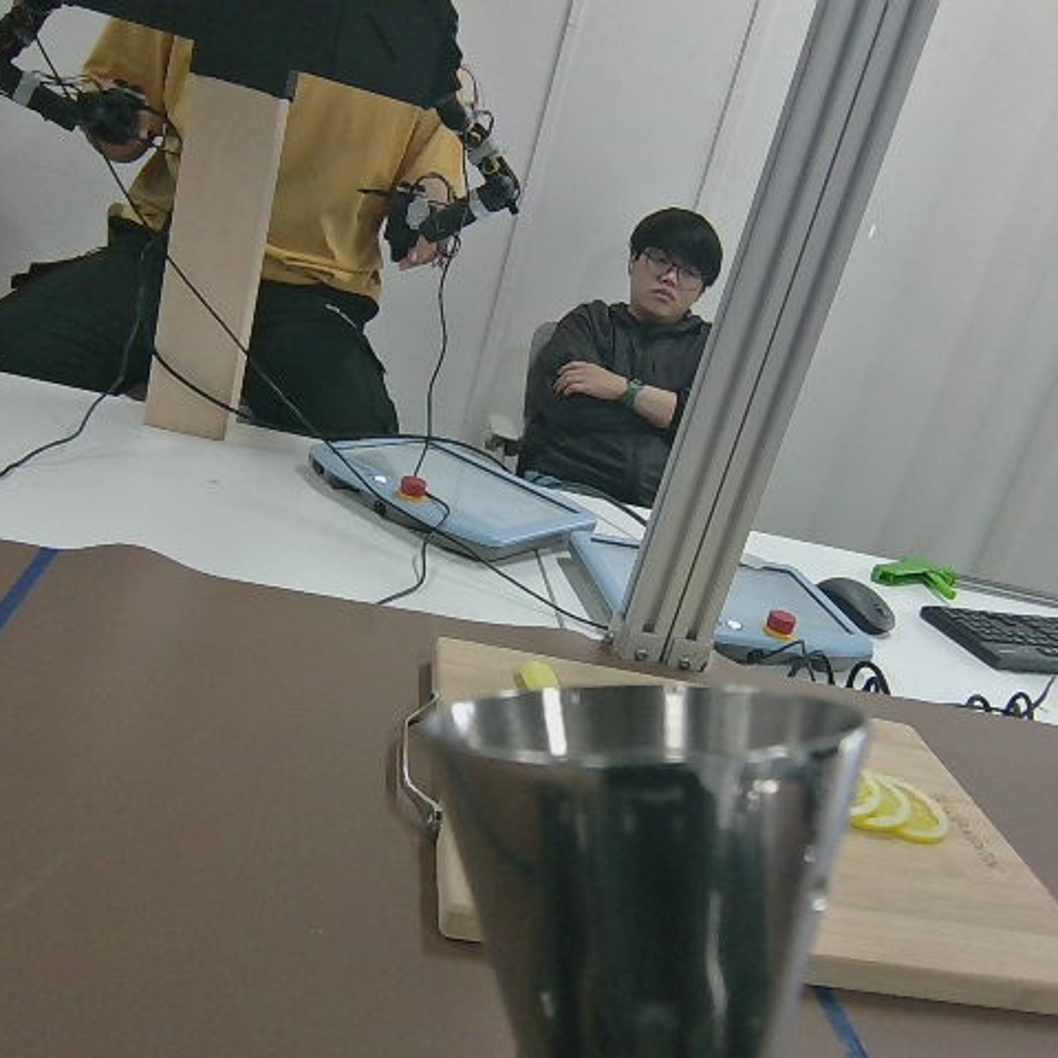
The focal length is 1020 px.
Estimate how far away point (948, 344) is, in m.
2.773
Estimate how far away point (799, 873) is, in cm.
19.6
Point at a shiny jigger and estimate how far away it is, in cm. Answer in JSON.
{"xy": [646, 832], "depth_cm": 18.5}
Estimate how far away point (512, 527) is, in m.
1.115
